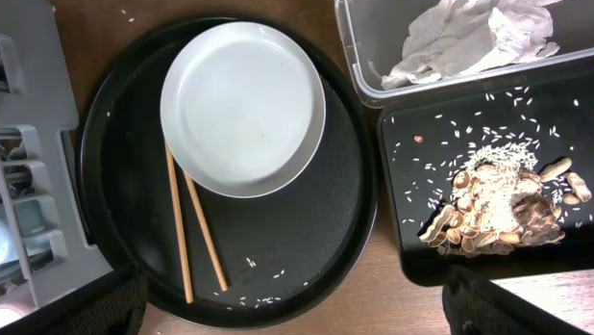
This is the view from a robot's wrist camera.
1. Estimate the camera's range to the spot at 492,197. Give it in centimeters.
32.2 cm from the camera.
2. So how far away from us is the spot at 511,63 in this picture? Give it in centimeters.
27.6 cm.
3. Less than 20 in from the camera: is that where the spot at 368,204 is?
Yes
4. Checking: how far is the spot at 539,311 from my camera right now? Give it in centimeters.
The spot at 539,311 sits about 6.6 cm away.
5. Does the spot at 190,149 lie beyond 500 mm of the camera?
No
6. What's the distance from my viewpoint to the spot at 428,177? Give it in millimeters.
334 mm.
